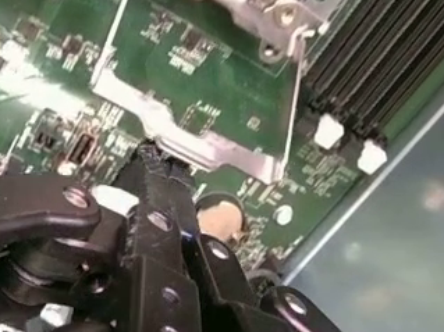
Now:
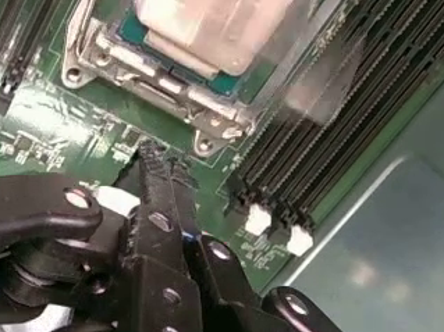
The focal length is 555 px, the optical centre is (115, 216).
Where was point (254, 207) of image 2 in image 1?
[323, 118]
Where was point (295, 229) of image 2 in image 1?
[367, 144]
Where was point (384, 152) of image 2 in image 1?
out of view
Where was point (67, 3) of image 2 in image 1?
out of view
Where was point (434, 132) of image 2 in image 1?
out of view
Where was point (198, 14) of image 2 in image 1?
out of view
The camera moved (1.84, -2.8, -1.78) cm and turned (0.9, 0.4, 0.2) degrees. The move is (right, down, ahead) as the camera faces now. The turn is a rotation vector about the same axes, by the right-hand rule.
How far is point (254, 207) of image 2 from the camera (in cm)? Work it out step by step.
In image 1: (323, 118)
Lens distortion: small
Corrected for the turn = (323, 118) rotated by (-0.9, -0.4, -0.2) degrees = (318, 126)
Disparity in y = 126 - 207 = -81 px
Pixels from centre = 126 - 216 = -90 px
Depth = (focal length * move down - pixels from centre * move ahead) / disparity = (555 * (-2.8) - (-90) * (-1.78)) / (-81) = (-1554 - 160.2) / (-81) = -1714.2 / (-81) = 21.2 cm
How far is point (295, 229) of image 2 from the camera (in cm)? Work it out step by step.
In image 1: (367, 144)
Lens distortion: small
Corrected for the turn = (367, 144) rotated by (-0.9, -0.4, -0.2) degrees = (362, 152)
Disparity in y = 152 - 229 = -77 px
Pixels from centre = 152 - 216 = -64 px
Depth = (focal length * move down - pixels from centre * move ahead) / disparity = (555 * (-2.8) - (-64) * (-1.78)) / (-77) = (-1554 - 113.92) / (-77) = -1667.92 / (-77) = 21.7 cm
